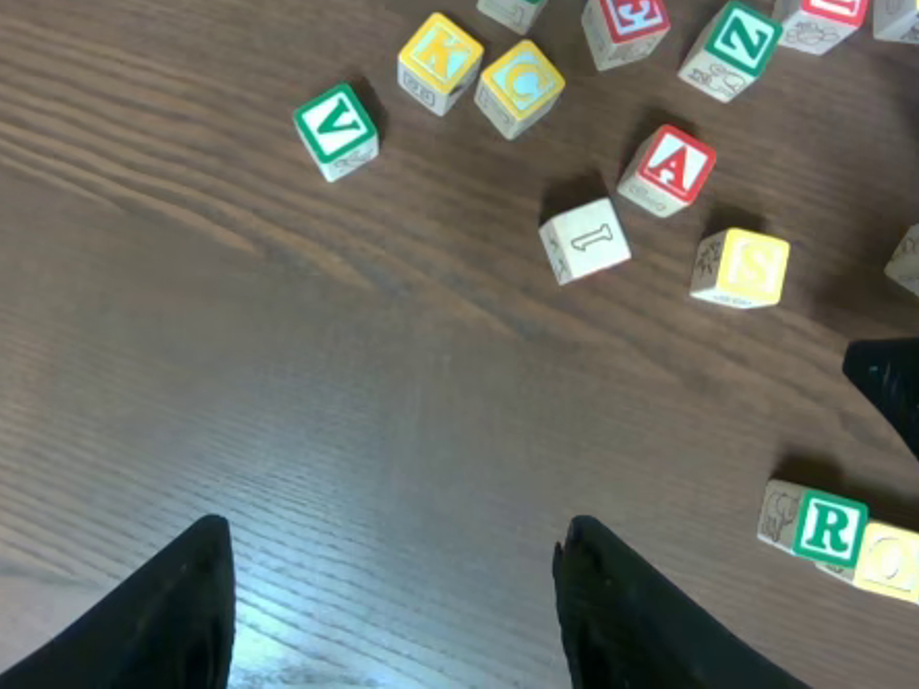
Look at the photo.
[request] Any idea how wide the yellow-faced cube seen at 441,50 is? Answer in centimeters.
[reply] 3.4 cm.
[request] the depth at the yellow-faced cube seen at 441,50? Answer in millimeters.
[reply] 315 mm.
